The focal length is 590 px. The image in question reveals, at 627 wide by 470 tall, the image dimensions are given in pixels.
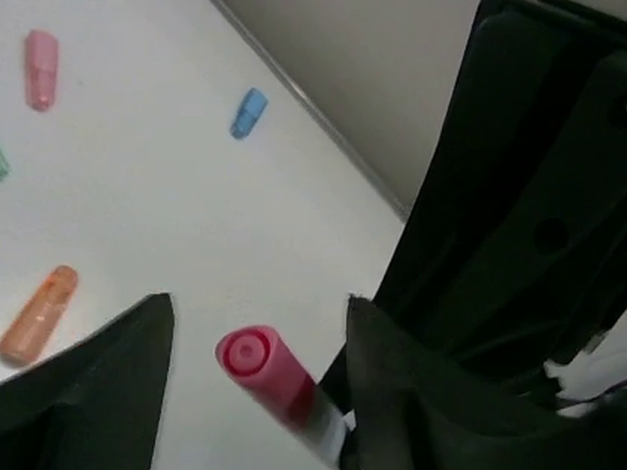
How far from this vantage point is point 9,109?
486mm

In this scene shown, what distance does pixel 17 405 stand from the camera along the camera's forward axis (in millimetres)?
77

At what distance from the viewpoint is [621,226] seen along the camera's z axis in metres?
0.15

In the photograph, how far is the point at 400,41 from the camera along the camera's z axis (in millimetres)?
795

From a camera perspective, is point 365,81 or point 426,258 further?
point 365,81

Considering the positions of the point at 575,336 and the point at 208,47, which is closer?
the point at 575,336

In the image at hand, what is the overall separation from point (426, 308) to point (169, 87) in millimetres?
537

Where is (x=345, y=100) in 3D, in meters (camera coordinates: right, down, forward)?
(0.047, -0.200, 0.875)

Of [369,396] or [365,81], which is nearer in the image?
[369,396]

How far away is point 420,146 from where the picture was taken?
34.34 inches

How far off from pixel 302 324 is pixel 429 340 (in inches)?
17.85

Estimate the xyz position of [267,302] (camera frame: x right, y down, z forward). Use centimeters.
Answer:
(-4.6, 6.8, 58.8)

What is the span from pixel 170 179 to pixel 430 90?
41.7 cm

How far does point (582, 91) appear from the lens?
0.454 feet

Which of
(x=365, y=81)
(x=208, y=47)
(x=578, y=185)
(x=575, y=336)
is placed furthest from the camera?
(x=365, y=81)

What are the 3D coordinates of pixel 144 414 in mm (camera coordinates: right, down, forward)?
(-35, 37, 118)

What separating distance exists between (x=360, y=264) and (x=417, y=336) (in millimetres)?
557

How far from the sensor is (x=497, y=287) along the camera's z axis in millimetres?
153

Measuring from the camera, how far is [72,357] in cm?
9.9

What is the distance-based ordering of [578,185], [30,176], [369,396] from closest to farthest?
[369,396] → [578,185] → [30,176]

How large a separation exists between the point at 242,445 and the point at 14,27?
434 millimetres

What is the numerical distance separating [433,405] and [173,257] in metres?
0.48

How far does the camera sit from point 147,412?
0.398ft
